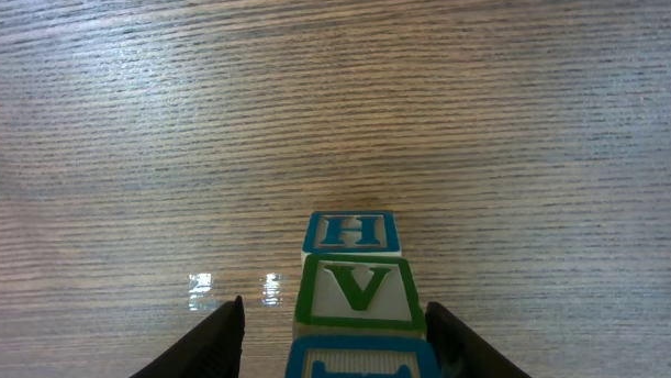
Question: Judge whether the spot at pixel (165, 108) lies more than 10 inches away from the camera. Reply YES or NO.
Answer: NO

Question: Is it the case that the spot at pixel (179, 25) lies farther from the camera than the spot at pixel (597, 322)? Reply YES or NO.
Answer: NO

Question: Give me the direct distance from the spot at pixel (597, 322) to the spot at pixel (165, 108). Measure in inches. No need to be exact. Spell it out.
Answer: seven inches

